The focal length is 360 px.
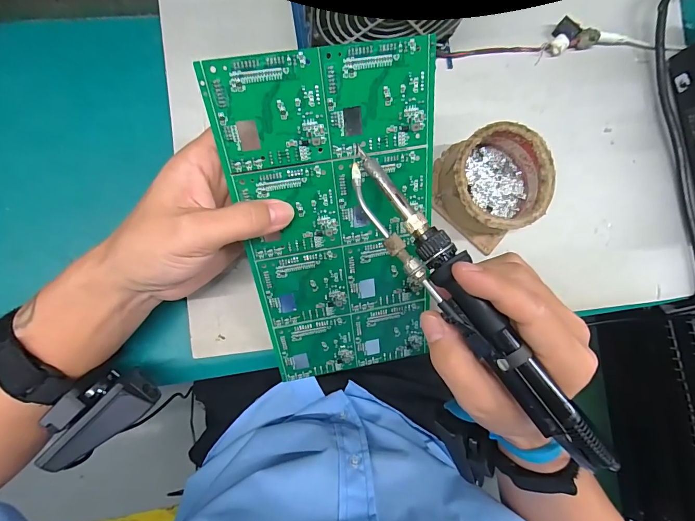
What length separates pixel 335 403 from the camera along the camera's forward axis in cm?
45.3

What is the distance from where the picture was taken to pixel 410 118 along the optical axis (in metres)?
0.213

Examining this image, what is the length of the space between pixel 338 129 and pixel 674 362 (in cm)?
59.3

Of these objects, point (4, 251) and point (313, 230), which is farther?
point (4, 251)

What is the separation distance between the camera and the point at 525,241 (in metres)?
0.324

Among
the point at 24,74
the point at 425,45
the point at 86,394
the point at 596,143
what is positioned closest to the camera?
the point at 425,45

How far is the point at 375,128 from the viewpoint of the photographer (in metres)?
0.213

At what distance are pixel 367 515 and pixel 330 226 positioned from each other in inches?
9.92

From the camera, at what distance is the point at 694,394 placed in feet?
1.647

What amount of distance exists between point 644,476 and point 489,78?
2.215ft

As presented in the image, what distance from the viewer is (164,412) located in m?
1.049

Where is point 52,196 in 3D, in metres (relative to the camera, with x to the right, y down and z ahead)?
(-0.242, -0.052, 0.292)

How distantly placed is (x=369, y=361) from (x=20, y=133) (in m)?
0.332

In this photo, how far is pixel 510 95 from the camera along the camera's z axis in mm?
328

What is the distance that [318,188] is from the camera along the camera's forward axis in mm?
225

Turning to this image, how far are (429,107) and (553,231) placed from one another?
19.1cm

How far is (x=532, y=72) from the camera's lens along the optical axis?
13.08 inches

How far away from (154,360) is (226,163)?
18.0 centimetres

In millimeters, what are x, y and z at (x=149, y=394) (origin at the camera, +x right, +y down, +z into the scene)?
(-134, 90, 241)

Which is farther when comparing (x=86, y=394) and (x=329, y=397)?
(x=329, y=397)

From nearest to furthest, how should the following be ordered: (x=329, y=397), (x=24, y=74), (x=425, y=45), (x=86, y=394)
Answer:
(x=425, y=45)
(x=86, y=394)
(x=24, y=74)
(x=329, y=397)

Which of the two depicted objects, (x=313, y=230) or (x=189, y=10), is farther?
(x=189, y=10)

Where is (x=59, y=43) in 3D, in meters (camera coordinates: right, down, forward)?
(-0.226, -0.170, 0.279)
